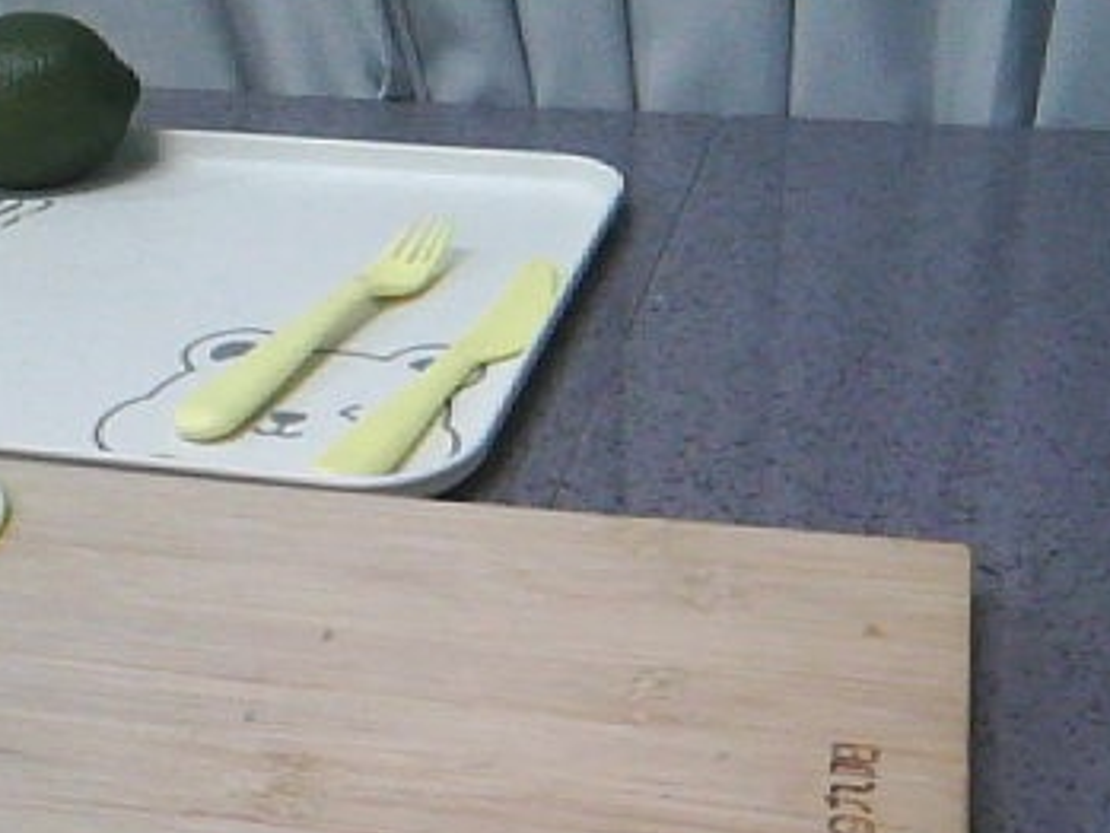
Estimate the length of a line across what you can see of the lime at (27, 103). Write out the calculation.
True size ≈ 6.5 cm
Endpoints: (27, 14), (27, 185)
Apparent size = 185 - 14 = 171 px
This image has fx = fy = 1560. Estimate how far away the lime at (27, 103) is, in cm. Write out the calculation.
Distance from the camera = focal length × true size / apparent size = 1560 × 6.5 / 171 = 59.3 cm
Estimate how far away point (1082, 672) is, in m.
0.384
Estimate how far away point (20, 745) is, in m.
0.348
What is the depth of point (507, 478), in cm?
46.6
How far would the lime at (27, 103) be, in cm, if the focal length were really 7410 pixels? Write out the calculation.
Distance from the camera = focal length × true size / apparent size = 7410 × 6.5 / 171 = 281.7 cm
